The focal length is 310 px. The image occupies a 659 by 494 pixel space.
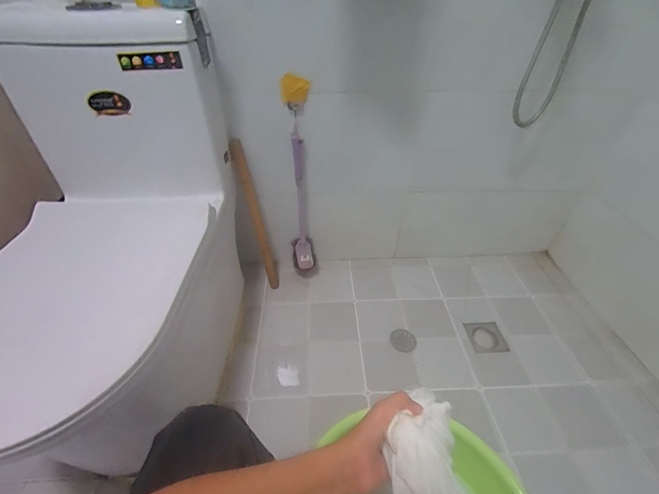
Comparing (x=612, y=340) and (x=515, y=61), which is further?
(x=612, y=340)

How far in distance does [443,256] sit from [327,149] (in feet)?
1.954

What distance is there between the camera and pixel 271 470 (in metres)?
0.280

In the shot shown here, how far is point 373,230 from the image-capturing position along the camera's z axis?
3.539ft

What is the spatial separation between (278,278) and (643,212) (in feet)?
3.820

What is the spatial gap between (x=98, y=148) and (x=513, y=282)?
48.66 inches

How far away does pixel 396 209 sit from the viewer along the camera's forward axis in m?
1.034

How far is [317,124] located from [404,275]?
1.905 feet

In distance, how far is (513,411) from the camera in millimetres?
757

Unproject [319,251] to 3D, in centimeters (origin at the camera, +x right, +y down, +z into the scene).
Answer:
(-3.4, 1.7, 109.3)

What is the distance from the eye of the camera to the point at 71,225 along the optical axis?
0.657 meters

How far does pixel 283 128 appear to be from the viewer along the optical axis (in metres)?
0.823

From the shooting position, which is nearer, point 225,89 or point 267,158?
point 225,89

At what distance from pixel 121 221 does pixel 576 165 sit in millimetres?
1301

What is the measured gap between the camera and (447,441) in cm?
31.5

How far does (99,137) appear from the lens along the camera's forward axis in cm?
63.4

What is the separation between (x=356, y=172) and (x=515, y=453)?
0.799 meters

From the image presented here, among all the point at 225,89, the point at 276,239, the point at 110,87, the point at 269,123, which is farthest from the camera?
the point at 276,239

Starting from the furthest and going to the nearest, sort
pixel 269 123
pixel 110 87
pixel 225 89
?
pixel 269 123, pixel 225 89, pixel 110 87

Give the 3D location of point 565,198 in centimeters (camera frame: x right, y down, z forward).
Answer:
(78.4, -16.0, 102.5)

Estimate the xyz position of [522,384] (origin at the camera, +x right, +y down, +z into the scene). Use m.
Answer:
(0.508, 0.361, 0.811)

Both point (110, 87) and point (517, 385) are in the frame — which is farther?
point (517, 385)

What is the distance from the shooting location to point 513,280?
1065mm
